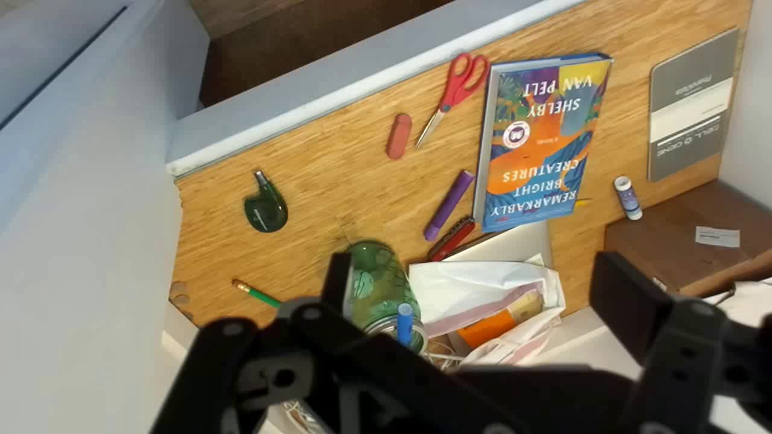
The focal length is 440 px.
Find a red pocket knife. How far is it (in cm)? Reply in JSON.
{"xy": [452, 239], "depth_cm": 67.2}
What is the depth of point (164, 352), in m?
0.561
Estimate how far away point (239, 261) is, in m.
0.604
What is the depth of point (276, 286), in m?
0.644
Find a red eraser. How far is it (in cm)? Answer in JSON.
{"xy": [398, 135], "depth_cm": 54.6}
